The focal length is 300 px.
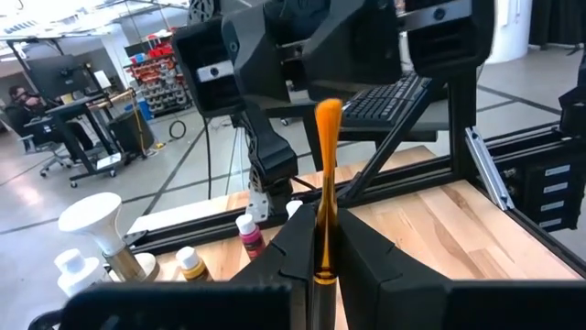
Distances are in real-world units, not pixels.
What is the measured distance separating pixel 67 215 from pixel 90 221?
2.02 inches

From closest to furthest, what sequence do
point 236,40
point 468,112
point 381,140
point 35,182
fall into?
point 236,40 → point 468,112 → point 381,140 → point 35,182

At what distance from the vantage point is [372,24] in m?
0.149

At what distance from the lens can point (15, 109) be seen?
3.554m

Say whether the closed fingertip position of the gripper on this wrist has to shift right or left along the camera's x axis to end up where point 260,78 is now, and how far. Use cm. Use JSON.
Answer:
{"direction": "left", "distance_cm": 2.7}

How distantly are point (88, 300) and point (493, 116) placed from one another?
10.257 ft

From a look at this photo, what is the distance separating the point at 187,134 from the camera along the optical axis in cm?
445.7

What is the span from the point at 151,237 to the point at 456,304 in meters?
0.709

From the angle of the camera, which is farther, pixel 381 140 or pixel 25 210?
pixel 25 210

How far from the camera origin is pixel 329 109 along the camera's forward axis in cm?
8.2

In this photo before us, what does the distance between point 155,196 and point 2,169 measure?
3.642 m

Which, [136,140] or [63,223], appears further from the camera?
[136,140]

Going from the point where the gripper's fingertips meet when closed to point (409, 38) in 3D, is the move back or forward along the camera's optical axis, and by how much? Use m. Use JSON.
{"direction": "forward", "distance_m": 0.062}

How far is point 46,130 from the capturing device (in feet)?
11.752

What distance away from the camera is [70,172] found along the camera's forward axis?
13.881 feet

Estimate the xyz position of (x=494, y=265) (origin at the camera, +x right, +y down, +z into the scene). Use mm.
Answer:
(267, 131, 393)

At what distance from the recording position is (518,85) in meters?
3.008

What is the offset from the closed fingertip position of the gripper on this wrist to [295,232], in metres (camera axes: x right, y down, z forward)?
(-0.010, -0.001, -0.026)

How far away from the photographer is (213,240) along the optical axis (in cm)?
60.2

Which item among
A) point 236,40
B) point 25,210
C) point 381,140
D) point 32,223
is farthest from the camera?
point 25,210

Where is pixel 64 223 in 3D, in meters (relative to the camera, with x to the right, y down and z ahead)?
(-0.362, 0.087, 0.459)

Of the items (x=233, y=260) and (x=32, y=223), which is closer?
(x=233, y=260)

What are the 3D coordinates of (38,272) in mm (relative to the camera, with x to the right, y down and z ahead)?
(-1941, 794, 2217)

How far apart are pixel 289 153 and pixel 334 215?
457mm

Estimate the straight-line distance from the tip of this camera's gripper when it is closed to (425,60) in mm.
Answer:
121

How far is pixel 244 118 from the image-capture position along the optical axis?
0.526 metres

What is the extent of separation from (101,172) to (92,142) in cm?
52.7
